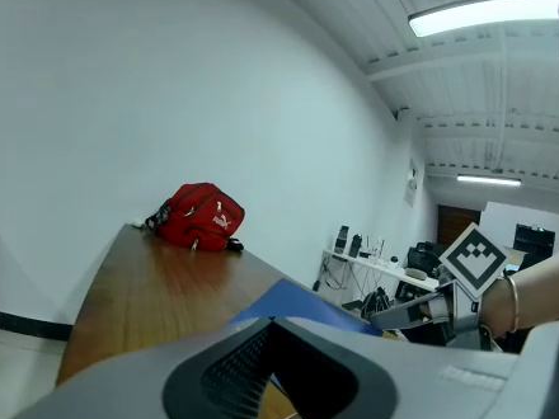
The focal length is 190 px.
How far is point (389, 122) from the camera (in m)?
2.03
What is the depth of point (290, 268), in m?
1.46
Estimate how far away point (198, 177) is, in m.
0.97
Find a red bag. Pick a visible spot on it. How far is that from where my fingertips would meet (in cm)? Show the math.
Where the fingertips would meet: pixel (277, 316), depth ≈ 11.0 cm
Red bag: pixel (200, 220), depth ≈ 77.8 cm
Forward = object depth − fingertip depth = 77.8 − 11.0 = 66.8 cm
Right of the fingertips ≈ -27.6 cm
Down from the fingertips ≈ -8.6 cm
Total distance = √(forward² + right² + down²) = √(66.8² + (-27.6)² + (-8.6)²) = 72.8 cm
